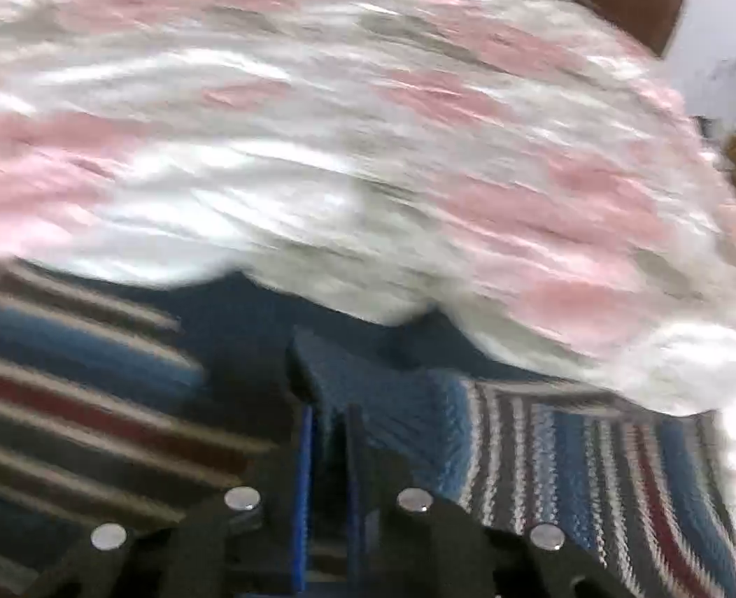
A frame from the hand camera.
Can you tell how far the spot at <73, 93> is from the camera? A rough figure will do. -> approx. 12in
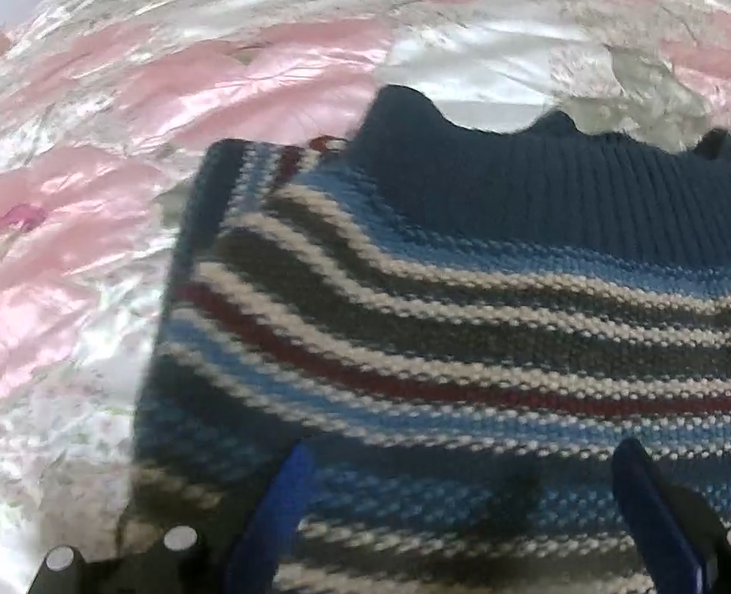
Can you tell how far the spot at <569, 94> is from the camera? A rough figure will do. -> approx. 11in
